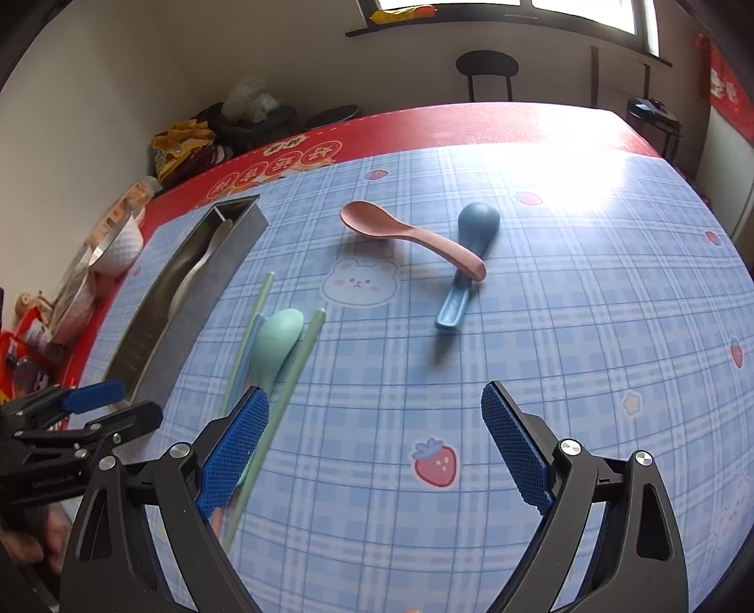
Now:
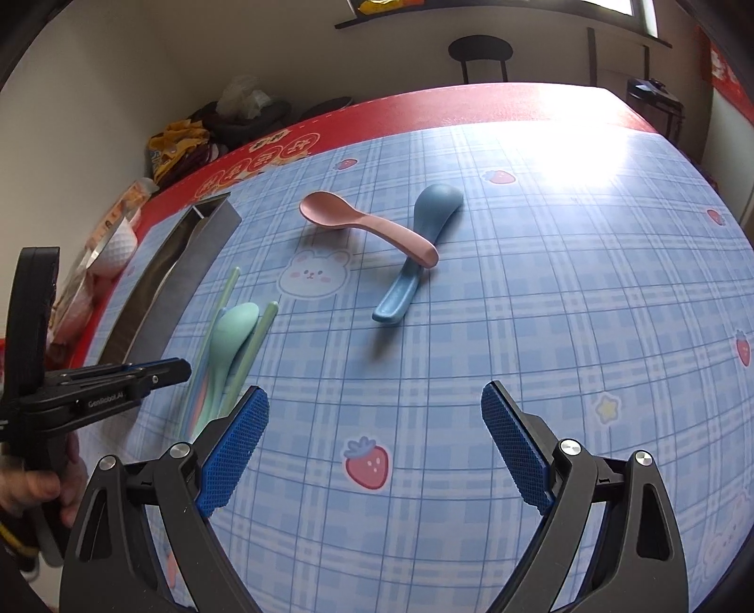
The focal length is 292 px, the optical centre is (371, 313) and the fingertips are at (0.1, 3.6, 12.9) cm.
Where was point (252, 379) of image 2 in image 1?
[303, 387]
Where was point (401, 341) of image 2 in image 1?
[459, 349]
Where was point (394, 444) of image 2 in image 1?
[460, 443]
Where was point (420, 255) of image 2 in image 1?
[472, 269]
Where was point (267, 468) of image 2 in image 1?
[329, 477]
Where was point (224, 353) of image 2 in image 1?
[270, 360]
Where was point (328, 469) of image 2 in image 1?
[396, 472]
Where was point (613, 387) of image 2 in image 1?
[635, 385]
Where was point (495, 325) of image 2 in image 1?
[540, 334]
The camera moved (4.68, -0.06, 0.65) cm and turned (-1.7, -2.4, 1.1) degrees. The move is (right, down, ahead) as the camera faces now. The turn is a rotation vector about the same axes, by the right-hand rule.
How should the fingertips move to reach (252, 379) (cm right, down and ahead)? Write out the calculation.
Same point in image 1: (303, 387)
Lens distortion: too large to triangulate
Depth ~ 19.5 cm
Right of the camera ~ -8.7 cm
Down from the camera ~ 4.8 cm
From the fingertips = (right, down, depth) - fingertips = (-8.7, 4.8, 19.5) - (0.1, 3.6, 12.9) = (-8.8, 1.2, 6.6) cm
Between the fingers? no
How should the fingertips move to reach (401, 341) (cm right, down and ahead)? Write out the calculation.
Same point in image 1: (459, 349)
Lens distortion: small
With the camera's turn undone = (459, 349) rotated by (1.7, 2.4, -1.1) degrees = (473, 339)
Disparity in x = 473 - 401 = 72 px
Pixels from centre = 473 - 371 = 102 px
Depth = (focal length * move right - pixels from centre * move ahead) / disparity = (292 * 4.68 - 102 * 0.65) / 72 = (1366.56 - 66.3) / 72 = 1300.26 / 72 = 18.1 cm
Right of the camera = (x - centre x) * depth / focal length = (401 - 371) * 18.1 / 292 = 1.9 cm
Down from the camera = (y - centre y) * depth / focal length = (341 - 313) * 18.1 / 292 = 1.7 cm
From the fingertips = (right, down, depth) - fingertips = (1.9, 1.7, 18.1) - (0.1, 3.6, 12.9) = (1.8, -1.9, 5.2) cm
Between the fingers? no
